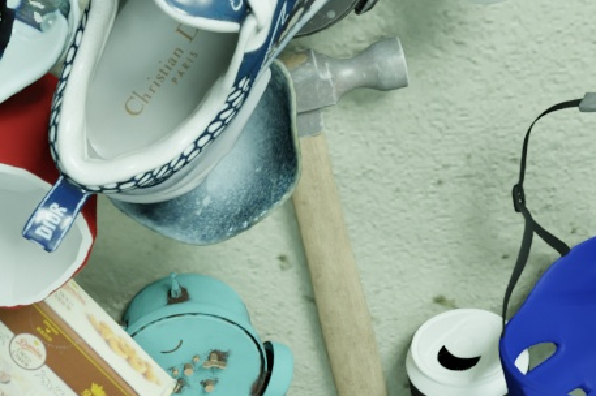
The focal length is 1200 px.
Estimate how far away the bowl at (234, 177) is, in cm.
58.9
